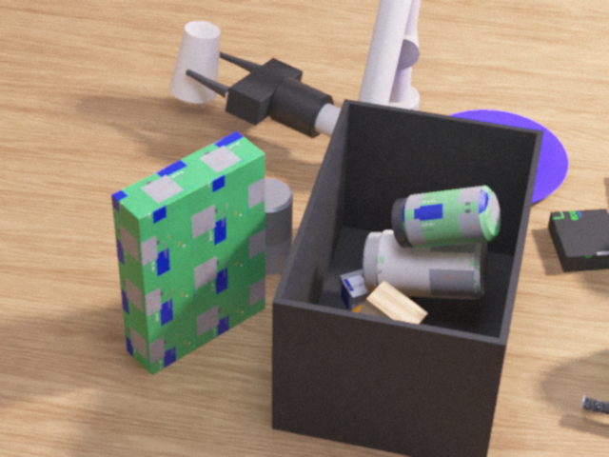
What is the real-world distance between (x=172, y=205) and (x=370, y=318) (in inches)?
10.43

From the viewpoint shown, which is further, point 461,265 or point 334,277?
point 334,277

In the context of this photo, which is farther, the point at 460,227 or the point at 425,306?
the point at 425,306

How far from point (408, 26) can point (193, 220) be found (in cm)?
55.2

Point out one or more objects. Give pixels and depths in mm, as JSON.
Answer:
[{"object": "jar", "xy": [425, 268], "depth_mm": 1753}]

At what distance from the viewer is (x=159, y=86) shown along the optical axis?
2.207m

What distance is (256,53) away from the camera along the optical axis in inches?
89.55

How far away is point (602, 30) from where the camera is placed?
2339 millimetres

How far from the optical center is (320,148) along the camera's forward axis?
2.103 metres

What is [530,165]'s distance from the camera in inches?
71.77

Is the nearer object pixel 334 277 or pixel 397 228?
pixel 397 228

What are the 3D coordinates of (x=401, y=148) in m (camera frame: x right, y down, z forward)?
(0.127, -0.106, 1.854)

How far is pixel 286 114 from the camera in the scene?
2019 millimetres

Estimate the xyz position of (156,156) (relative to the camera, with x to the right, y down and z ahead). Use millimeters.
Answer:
(-218, -106, 2081)

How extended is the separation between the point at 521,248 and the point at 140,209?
0.441m

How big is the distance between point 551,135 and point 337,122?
17.90 inches

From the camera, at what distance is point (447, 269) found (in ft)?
5.727

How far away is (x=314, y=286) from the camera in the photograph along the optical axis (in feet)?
5.904
